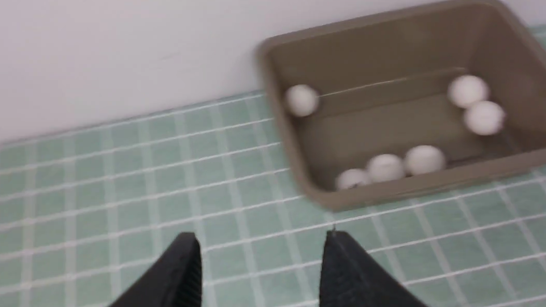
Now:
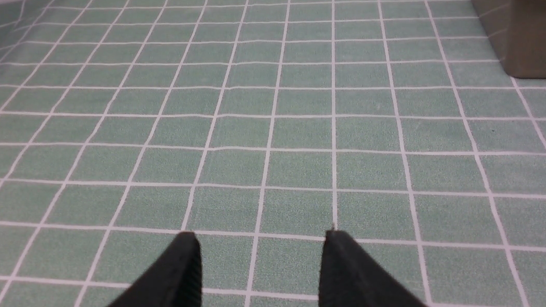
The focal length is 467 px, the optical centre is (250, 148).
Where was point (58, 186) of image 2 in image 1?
out of view
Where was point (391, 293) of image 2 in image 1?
on the gripper
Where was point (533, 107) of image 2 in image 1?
hidden
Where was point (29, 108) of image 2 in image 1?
out of view
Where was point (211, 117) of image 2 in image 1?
out of view
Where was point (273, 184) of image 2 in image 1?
out of view
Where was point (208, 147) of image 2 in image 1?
out of view
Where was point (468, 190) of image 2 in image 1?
out of view
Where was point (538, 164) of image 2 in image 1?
out of view
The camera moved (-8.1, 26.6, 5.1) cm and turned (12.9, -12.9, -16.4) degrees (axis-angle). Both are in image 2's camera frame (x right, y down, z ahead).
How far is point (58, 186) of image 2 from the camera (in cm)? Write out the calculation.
In image 1: out of view, so can't triangulate
Depth by eye ≈ 33.9 cm
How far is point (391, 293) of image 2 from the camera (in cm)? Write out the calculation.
In image 1: it moves with the camera, so can't triangulate
Depth by eye ≈ 8.6 cm
